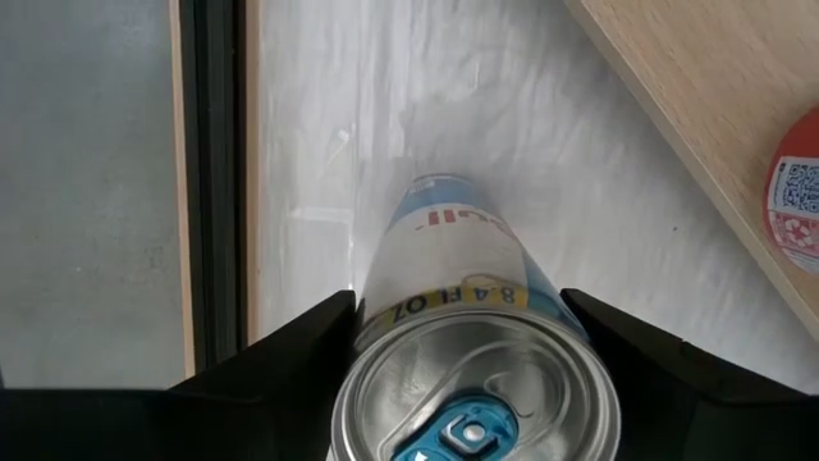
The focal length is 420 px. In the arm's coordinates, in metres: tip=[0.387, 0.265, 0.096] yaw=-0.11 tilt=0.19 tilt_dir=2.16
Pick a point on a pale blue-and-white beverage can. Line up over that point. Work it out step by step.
Pale blue-and-white beverage can: pixel (467, 339)
Spot straight below the gripper: (451, 306)
Gap right in the image ~ 0.004 m
Gap up in the image ~ 0.009 m, ignoring height (the point only appears below the landing spot because of the viewpoint)
Image right, in the arm's axes = (cos(yaw), sin(yaw)) = (cos(-0.11), sin(-0.11)) = (0.994, -0.110)
Image up, in the arm's axes = (-sin(yaw), cos(yaw)) = (0.110, 0.994)
Move = gap right * image right + gap up * image up = 0.004 * (0.994, -0.110) + 0.009 * (0.110, 0.994) = (0.005, 0.009) m
Target = tip + move = (0.387, 0.265) + (0.005, 0.009) = (0.392, 0.274) m
Length of the move = sqrt(0.005**2 + 0.009**2) = 0.010 m
Lined up already (within 0.02 m)? 0.010 < 0.02, so yes
